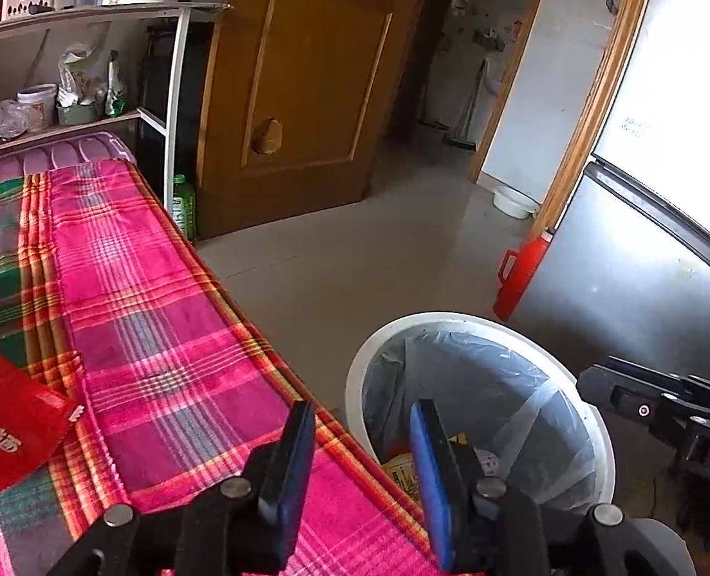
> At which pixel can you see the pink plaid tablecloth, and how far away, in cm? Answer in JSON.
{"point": [161, 331], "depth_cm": 21.6}
